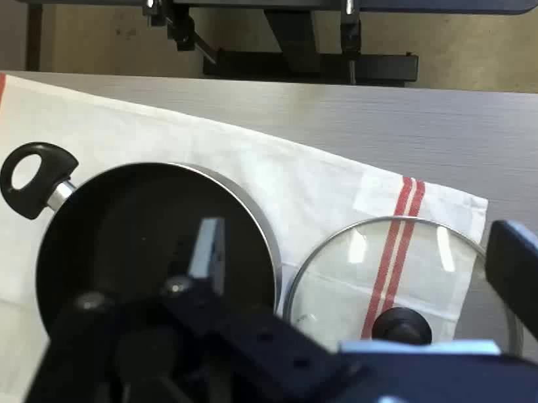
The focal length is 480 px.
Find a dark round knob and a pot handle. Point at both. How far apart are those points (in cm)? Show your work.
Dark round knob: at (401, 325), depth ≈ 47.6 cm
Pot handle: at (27, 199), depth ≈ 48.7 cm
Difference across the image ≈ 39.4 cm
Depth difference = 48.7 - 47.6 = 1.1 cm
Straight-line distance = √(difference across the image² + depth difference²) = √(39.4² + 1.1²) = 39.4 cm
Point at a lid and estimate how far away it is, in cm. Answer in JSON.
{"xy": [389, 285], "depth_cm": 53.6}
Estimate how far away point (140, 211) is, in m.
0.544
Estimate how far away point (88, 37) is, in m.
1.518
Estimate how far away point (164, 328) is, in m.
0.109
